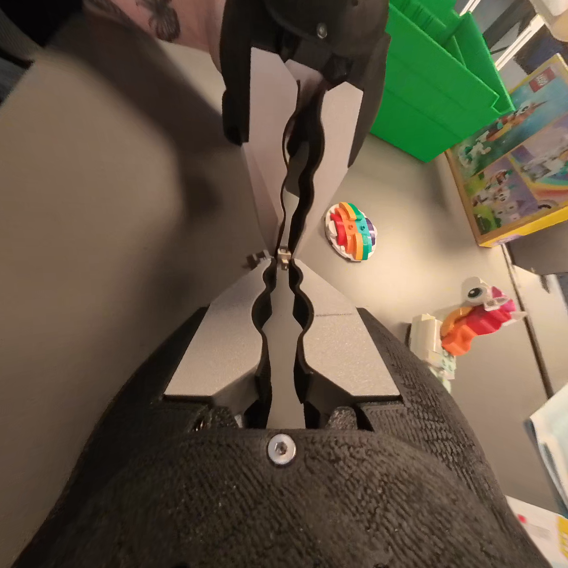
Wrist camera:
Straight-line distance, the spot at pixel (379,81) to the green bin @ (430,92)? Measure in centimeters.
About 19.3 centimeters
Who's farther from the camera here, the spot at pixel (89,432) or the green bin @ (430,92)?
The green bin @ (430,92)
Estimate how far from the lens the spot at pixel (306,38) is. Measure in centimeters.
About 11.7 centimeters
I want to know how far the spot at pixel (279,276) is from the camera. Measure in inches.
About 7.6 inches
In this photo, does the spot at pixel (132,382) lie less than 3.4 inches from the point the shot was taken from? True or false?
True
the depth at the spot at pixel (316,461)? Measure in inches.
About 1.9 inches
